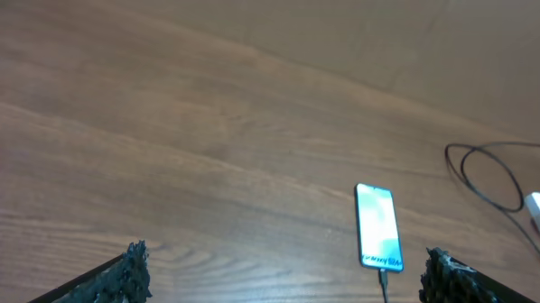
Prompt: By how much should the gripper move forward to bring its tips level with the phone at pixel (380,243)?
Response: 31.5 cm.

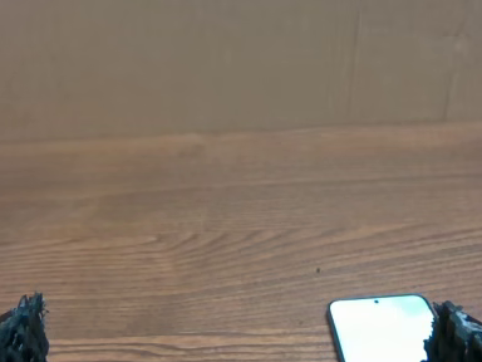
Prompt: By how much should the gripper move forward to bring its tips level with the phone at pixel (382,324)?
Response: 14.6 cm.

